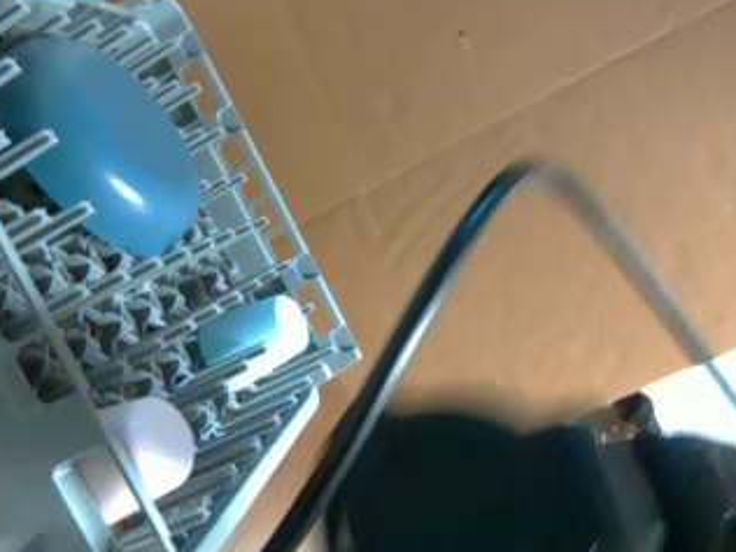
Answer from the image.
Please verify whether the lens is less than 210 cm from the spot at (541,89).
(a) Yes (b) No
(a)
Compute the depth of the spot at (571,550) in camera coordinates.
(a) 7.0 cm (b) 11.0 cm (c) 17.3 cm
(c)
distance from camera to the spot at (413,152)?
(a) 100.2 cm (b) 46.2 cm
(a)
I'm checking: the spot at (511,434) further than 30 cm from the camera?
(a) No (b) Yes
(a)
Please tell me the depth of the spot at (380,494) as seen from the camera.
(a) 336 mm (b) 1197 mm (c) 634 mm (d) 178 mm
(d)
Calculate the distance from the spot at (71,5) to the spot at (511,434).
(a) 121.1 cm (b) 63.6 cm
(b)
